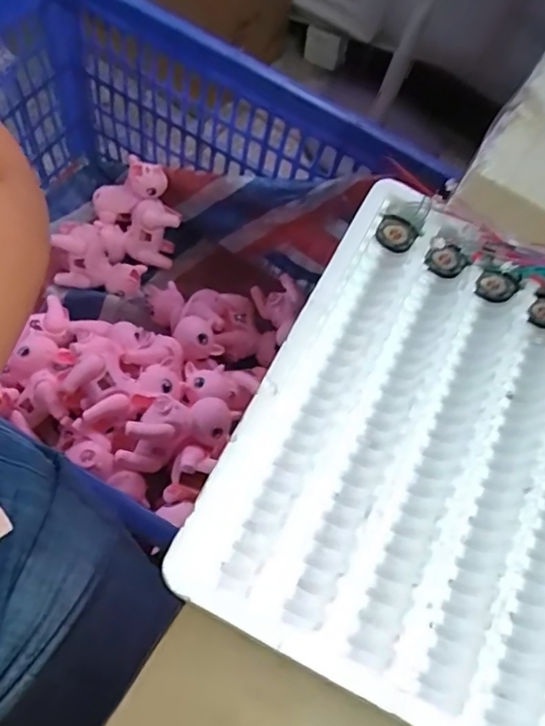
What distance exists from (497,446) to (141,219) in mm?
929

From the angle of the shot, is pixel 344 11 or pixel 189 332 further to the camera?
pixel 344 11

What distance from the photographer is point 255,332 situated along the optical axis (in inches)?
42.58

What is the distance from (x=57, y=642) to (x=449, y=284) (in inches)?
11.97

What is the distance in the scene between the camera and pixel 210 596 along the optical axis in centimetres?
23.0

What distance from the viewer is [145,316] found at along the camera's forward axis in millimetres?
1088

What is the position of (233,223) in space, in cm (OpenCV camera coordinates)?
(-7.2, -26.1, 108.3)

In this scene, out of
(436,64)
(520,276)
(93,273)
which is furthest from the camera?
(436,64)

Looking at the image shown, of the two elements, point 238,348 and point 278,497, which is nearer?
point 278,497

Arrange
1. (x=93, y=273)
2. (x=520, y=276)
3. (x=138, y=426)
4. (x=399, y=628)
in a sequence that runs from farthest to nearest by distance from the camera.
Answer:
(x=93, y=273) > (x=138, y=426) > (x=520, y=276) > (x=399, y=628)

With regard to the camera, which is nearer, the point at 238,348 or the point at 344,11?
the point at 238,348

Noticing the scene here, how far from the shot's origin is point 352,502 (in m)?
0.282

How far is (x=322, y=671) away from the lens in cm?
22.5

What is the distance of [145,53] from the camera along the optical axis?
2.891 ft

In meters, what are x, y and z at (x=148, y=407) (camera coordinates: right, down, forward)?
(-0.180, 0.064, 0.838)

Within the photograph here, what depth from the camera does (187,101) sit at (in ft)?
3.064

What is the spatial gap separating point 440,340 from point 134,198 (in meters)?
0.924

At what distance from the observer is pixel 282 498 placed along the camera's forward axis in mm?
275

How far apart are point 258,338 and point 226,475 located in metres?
0.830

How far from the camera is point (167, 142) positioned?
1070 millimetres

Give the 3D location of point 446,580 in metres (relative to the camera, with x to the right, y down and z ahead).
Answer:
(0.084, 0.105, 0.278)

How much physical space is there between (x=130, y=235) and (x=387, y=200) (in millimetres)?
866

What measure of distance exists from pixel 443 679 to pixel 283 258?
0.933 m
